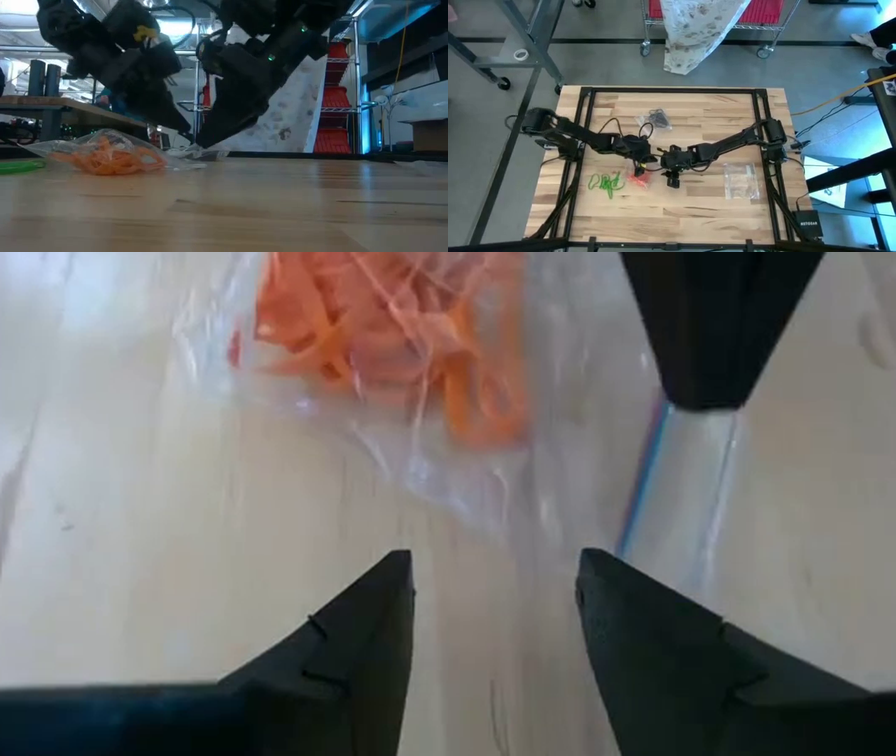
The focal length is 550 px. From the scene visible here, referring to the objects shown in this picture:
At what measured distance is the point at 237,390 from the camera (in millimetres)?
172

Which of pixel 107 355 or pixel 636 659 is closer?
pixel 636 659

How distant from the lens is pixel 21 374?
186mm

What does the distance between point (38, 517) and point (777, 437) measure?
214 mm

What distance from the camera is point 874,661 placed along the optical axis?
12.5 cm

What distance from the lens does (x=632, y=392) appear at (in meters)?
0.154

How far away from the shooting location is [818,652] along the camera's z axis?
0.419 ft

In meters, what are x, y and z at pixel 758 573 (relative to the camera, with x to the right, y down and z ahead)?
(0.077, 0.017, 0.135)

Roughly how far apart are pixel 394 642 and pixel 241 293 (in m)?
0.151

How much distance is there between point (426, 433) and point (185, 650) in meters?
0.088

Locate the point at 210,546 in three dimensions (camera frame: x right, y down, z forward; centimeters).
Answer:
(-6.7, 1.2, 15.7)

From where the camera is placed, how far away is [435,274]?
6.89 inches

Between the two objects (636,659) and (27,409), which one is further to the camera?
(27,409)

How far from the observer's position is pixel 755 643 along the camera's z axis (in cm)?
7.0

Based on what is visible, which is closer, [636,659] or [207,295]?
[636,659]

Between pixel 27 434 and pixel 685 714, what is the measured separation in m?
0.204

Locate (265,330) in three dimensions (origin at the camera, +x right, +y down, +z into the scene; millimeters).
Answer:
(-59, -56, 177)

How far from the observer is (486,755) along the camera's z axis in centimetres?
13.1

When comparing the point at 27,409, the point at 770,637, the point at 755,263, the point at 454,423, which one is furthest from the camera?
the point at 27,409

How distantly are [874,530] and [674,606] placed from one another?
90mm

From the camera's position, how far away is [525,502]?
0.149 metres

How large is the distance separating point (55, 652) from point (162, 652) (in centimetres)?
3.2

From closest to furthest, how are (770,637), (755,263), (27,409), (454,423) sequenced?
(755,263) < (770,637) < (454,423) < (27,409)
